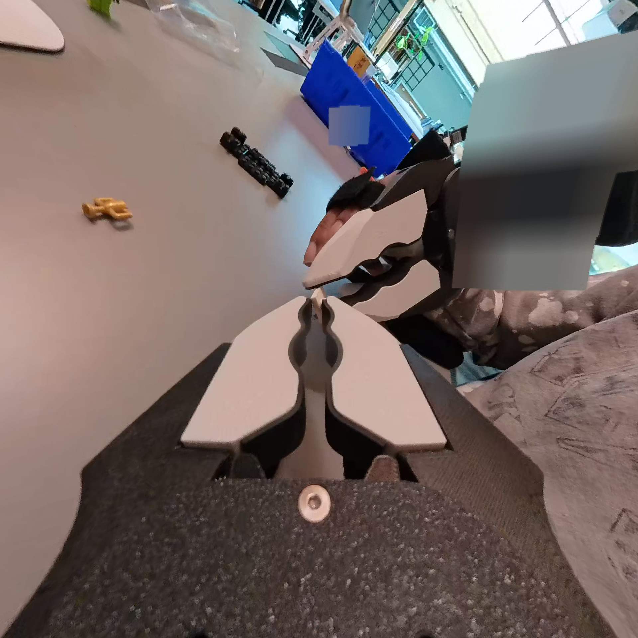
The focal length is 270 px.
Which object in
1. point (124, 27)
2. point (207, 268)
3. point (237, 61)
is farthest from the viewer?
point (237, 61)

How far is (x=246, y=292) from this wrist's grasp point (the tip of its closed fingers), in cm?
7.4

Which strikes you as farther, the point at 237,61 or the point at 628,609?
the point at 237,61

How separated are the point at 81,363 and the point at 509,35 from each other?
22.076 ft

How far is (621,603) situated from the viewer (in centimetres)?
15.0

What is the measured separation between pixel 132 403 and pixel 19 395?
0.114 ft

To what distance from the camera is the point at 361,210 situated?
15.0 cm

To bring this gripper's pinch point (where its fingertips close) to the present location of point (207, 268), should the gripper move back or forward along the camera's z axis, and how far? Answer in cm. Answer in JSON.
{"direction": "forward", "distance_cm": 3.9}

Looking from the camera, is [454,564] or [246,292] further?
[246,292]

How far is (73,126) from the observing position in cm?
16.7

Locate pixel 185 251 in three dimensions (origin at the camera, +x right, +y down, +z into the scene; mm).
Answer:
(-88, -44, 177)

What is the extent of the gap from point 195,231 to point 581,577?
1.103ft

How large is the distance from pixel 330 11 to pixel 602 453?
184.57 inches

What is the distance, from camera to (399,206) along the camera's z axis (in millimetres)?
156

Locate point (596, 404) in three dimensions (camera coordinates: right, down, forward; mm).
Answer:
(227, 70, 219)

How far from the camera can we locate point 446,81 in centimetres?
460.1

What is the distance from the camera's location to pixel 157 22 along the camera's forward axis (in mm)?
306

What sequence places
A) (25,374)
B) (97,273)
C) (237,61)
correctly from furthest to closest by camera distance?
1. (237,61)
2. (97,273)
3. (25,374)

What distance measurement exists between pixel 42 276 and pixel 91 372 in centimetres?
4.9

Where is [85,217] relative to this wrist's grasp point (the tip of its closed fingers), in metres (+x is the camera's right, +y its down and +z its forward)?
(-0.124, -0.046, 0.001)

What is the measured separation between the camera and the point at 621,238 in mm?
125

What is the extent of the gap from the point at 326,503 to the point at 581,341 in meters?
0.345

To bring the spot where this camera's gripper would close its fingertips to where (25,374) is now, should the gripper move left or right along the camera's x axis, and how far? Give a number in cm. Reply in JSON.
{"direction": "left", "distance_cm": 10.9}

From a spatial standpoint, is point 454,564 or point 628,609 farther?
point 628,609

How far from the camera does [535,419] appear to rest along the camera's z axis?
0.248 m

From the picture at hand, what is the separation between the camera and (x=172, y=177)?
20.2 cm

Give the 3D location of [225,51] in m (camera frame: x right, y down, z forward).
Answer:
(-0.141, -0.403, 0.403)
